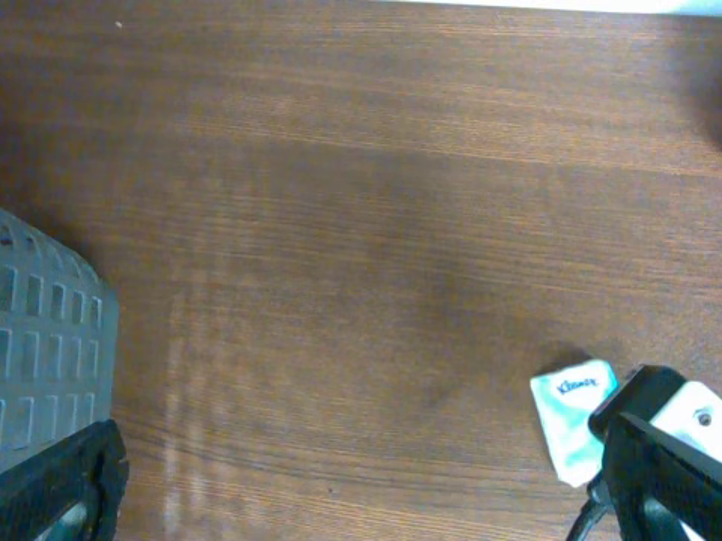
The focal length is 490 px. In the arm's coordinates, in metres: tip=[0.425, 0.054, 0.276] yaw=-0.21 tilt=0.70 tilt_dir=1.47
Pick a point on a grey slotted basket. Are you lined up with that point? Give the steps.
Grey slotted basket: at (0, 305)
Spot straight below the gripper: (398, 406)
Error right in the picture ~ -0.209 m
Error up in the picture ~ 0.051 m
Picture right, in the arm's axes = (cos(yaw), sin(yaw)) = (cos(-0.21), sin(-0.21)) = (0.978, -0.208)
Picture up, in the arm's axes = (-sin(yaw), cos(yaw)) = (0.208, 0.978)
Move = error right * picture right + error up * picture up = -0.209 * (0.978, -0.208) + 0.051 * (0.208, 0.978) = (-0.194, 0.093) m
New position = tip + move = (0.425, 0.054) + (-0.194, 0.093) = (0.231, 0.147) m
Distance to move = sqrt((-0.194)**2 + 0.093**2) = 0.215 m
Lined up (within 0.02 m)? 0.215 >= 0.02, so no
